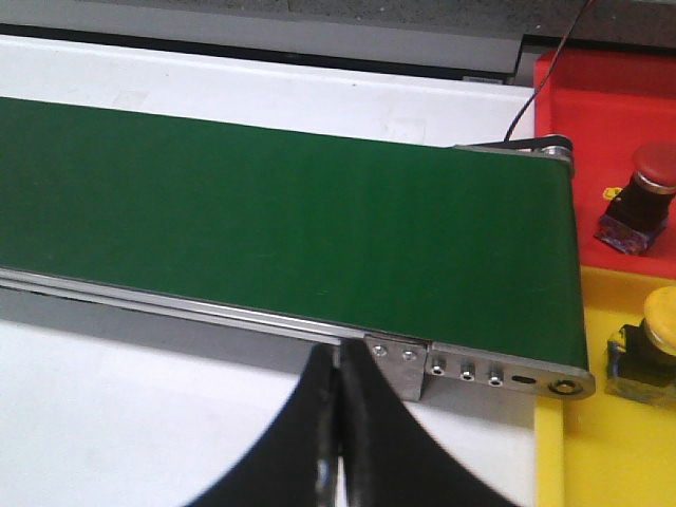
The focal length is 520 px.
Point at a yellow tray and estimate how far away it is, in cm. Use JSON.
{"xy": [606, 448], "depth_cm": 29.4}
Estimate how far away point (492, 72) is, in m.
0.517
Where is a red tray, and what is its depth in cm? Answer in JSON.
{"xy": [606, 99], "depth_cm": 48.6}
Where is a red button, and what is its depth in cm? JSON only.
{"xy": [656, 157], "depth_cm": 32.8}
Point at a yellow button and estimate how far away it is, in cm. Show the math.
Pixel: (660, 303)
Endpoints: (660, 288), (660, 349)
Size in pixels = 349 - 288 = 61 px
Real size: about 3.1 cm
Depth = focal length * real size / size in pixels = 520 * 3.1 / 61 = 26.4 cm
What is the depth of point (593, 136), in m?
0.456
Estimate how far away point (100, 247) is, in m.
0.312
